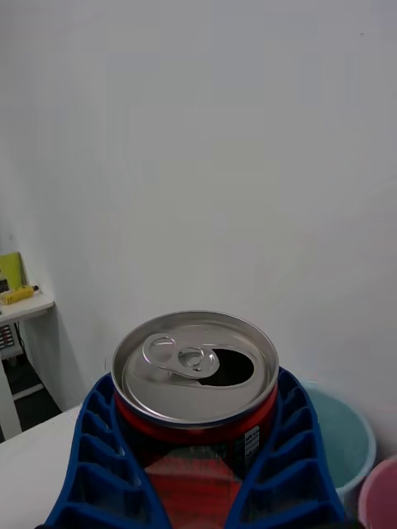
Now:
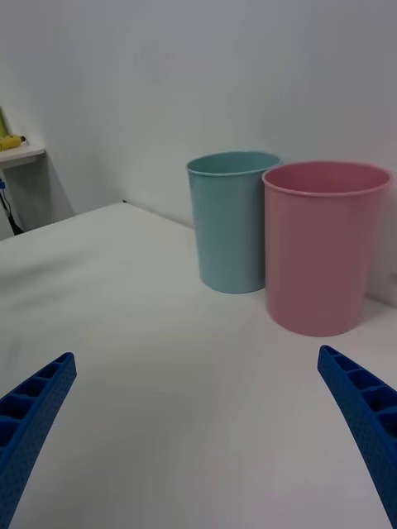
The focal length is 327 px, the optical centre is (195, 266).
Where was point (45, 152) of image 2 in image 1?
[54, 304]
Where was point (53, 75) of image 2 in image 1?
[63, 237]
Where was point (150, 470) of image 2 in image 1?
out of view
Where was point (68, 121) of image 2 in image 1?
[75, 281]
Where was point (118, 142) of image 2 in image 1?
[125, 315]
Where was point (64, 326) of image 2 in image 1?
out of view
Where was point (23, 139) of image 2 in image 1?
[36, 288]
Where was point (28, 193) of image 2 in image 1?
[40, 336]
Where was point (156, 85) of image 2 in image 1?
[166, 267]
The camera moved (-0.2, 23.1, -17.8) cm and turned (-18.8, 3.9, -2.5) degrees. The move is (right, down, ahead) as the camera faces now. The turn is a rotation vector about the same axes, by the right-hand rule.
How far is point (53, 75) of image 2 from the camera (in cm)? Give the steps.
In image 1: (63, 237)
Lens distortion: too large to triangulate
Depth by eye ≈ 121.1 cm
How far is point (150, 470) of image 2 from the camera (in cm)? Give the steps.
In image 1: out of view, so can't triangulate
Depth by eye ≈ 33.7 cm
